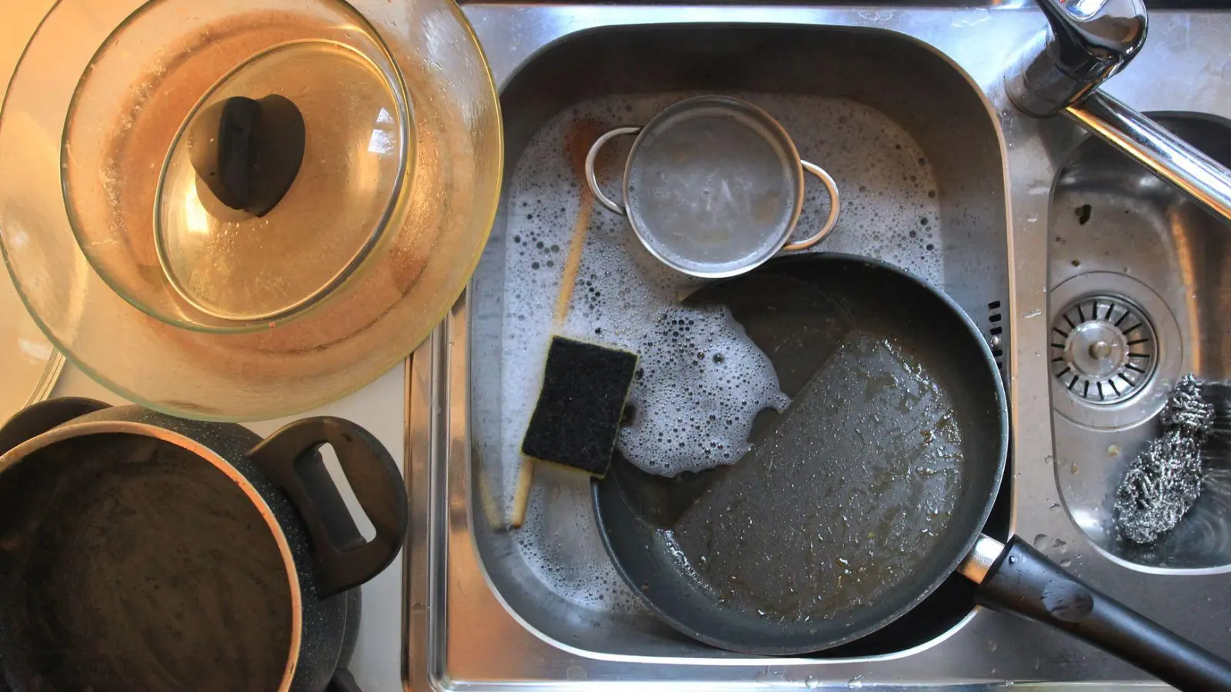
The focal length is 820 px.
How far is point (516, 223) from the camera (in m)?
0.56
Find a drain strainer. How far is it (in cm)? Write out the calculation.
Pixel: (1103, 349)
Edges: (1072, 303), (1132, 394)
Size in the image = √((1132 − 1072)² + (394 − 303)²) = 109 px
Physical size ≈ 7.5 cm
Distance from the camera = focal length × physical size / size in the image = 820 × 7.5 / 109 = 56.4 cm
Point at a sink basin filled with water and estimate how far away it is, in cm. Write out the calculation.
Pixel: (622, 292)
Edges: (479, 558), (883, 36)
Size in the image = √((883 − 479)² + (558 − 36)²) = 660 px
Physical size ≈ 44.4 cm
Distance from the camera = focal length × physical size / size in the image = 820 × 44.4 / 660 = 55.2 cm
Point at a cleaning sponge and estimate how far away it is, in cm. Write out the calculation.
Pixel: (580, 405)
Edges: (562, 463), (598, 345)
Size in the image = √((598 − 562)² + (463 − 345)²) = 123 px
Physical size ≈ 7.8 cm
Distance from the camera = focal length × physical size / size in the image = 820 × 7.8 / 123 = 52.0 cm
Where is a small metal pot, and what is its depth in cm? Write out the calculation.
Pixel: (714, 187)
Edges: (586, 160), (837, 212)
Size in the image = √((837 − 586)² + (212 − 160)²) = 256 px
Physical size ≈ 17.1 cm
Distance from the camera = focal length × physical size / size in the image = 820 × 17.1 / 256 = 54.8 cm
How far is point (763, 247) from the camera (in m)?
0.54
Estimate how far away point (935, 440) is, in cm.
53.6
